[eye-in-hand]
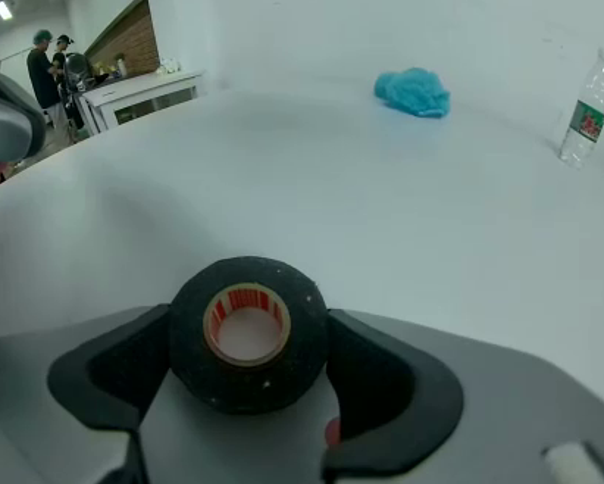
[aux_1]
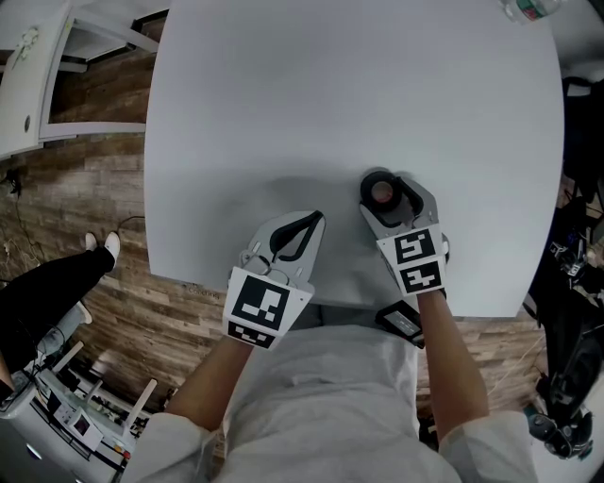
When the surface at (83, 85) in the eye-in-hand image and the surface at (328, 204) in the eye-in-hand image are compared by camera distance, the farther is the surface at (83, 85) in the eye-in-hand image.
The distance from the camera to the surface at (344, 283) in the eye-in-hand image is 5.3 in.
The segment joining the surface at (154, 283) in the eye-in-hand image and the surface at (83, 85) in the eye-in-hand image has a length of 104.4 in.
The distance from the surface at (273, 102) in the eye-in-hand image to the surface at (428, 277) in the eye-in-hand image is 16.1 in.
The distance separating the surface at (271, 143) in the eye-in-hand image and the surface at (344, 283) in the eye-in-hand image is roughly 7.8 in.
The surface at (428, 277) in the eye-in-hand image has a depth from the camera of 5.5 in.
